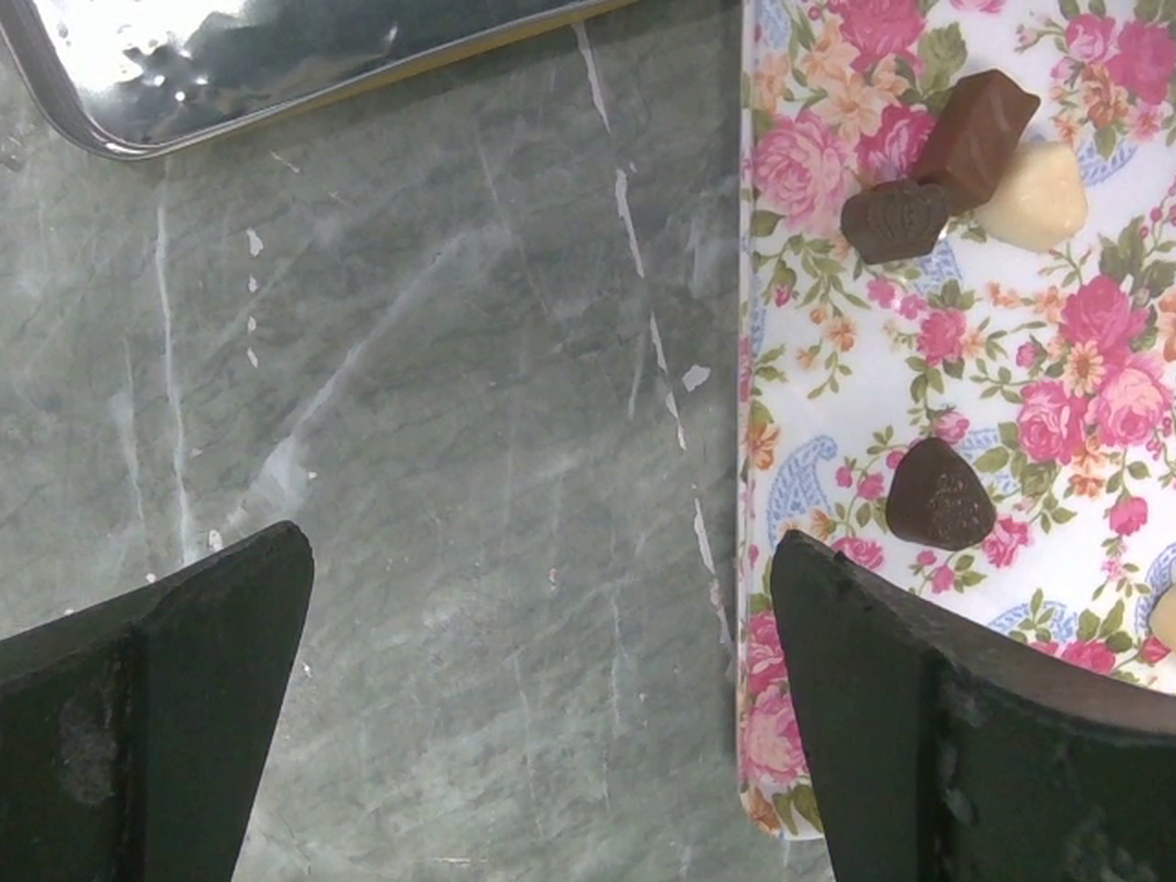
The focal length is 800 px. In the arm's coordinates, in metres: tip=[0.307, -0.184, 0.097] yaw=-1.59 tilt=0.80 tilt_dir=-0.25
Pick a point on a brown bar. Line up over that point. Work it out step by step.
Brown bar: pixel (978, 133)
Where the gripper would land: (482, 474)
Error right in the image ≈ 0.138 m
Error up in the image ≈ 0.098 m
Image right, in the arm's axes = (cos(yaw), sin(yaw)) = (cos(-1.59), sin(-1.59)) = (-0.019, -1.000)
Image up, in the arm's axes = (-sin(yaw), cos(yaw)) = (1.000, -0.019)
Move = error right * image right + error up * image up = 0.138 * (-0.019, -1.000) + 0.098 * (1.000, -0.019) = (0.095, -0.140) m
Goal = tip + move = (0.307, -0.184) + (0.095, -0.140) = (0.402, -0.324) m
Distance to move = sqrt(0.095^2 + (-0.140)^2) = 0.169 m
Lined up before moving (within 0.02 m)? 0.169 >= 0.02, so no
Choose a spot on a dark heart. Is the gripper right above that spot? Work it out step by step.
Dark heart: pixel (939, 493)
Where the gripper would land: (482, 474)
Error right in the image ≈ 0.137 m
Error up in the image ≈ -0.007 m
Image right, in the arm's axes = (cos(yaw), sin(yaw)) = (cos(-1.59), sin(-1.59)) = (-0.019, -1.000)
Image up, in the arm's axes = (-sin(yaw), cos(yaw)) = (1.000, -0.019)
Move = error right * image right + error up * image up = 0.137 * (-0.019, -1.000) + (-0.007) * (1.000, -0.019) = (-0.010, -0.137) m
Goal = tip + move = (0.307, -0.184) + (-0.010, -0.137) = (0.297, -0.321) m
Distance to move = sqrt((-0.010)^2 + (-0.137)^2) = 0.137 m
Lined up (within 0.02 m)? 0.137 >= 0.02, so no
